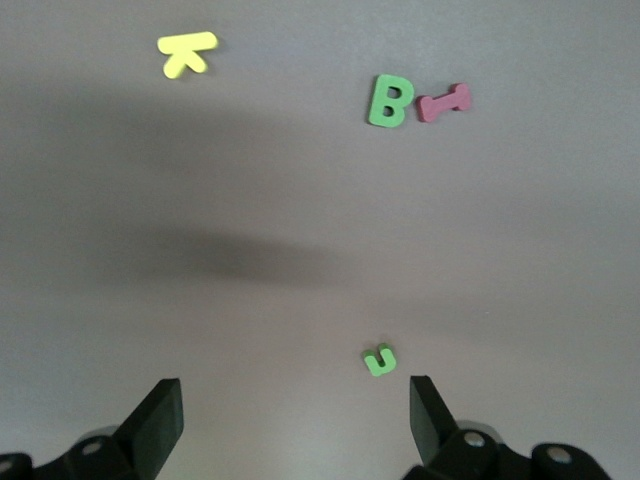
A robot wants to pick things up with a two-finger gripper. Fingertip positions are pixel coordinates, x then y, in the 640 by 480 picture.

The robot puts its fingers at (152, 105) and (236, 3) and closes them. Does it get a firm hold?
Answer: Yes

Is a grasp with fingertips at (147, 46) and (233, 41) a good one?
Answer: Yes

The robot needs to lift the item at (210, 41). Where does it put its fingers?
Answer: [[183, 14], [201, 93]]

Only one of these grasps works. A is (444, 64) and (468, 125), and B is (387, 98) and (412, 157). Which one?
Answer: A

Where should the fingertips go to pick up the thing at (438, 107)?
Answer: [[433, 51], [457, 145]]

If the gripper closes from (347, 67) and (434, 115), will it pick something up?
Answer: No

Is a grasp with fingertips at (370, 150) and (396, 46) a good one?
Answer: Yes

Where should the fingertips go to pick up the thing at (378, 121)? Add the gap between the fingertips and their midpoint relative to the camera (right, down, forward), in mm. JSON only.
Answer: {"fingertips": [[359, 143], [420, 57]], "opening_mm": 64, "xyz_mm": [43, -90, 250]}

